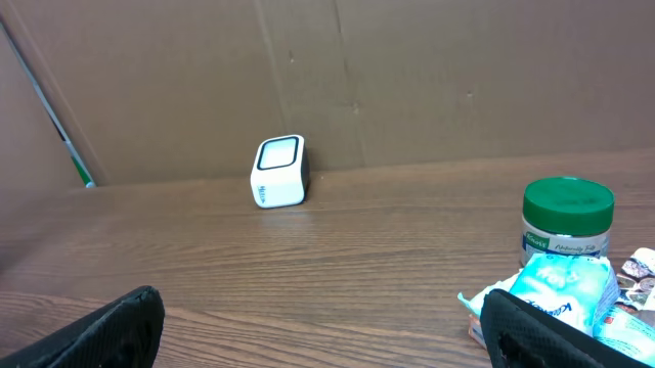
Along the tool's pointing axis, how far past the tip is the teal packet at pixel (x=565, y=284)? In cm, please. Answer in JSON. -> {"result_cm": 9.6}
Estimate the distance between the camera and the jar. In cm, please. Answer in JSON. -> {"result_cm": 28.2}
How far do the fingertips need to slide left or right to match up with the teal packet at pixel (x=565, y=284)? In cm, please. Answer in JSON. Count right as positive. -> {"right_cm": 15.6}
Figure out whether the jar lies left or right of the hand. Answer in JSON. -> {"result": "right"}
